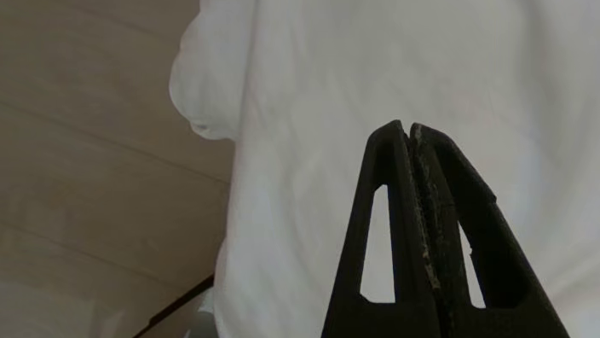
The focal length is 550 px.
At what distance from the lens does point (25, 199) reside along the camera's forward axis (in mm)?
1053

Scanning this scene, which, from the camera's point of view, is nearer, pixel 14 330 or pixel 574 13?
pixel 574 13

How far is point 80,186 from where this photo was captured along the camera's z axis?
3.392 ft

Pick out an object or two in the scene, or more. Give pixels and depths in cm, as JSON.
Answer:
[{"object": "floor", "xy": [28, 111], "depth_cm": 104.8}]

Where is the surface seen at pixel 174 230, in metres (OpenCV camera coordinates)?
(-0.213, 0.106, 1.003)

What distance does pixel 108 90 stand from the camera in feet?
3.342

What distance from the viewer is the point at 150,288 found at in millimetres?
1015

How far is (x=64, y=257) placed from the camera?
1043 millimetres

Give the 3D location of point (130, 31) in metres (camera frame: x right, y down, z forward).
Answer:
(-0.288, -0.240, 1.007)

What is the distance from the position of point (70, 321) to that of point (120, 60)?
0.471 metres

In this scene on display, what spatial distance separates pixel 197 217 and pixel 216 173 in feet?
0.273

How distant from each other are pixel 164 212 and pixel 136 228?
0.058 m

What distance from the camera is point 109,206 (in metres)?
1.025

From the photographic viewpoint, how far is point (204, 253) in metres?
0.994

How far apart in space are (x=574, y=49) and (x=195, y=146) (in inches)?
31.82

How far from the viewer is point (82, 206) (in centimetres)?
103.4
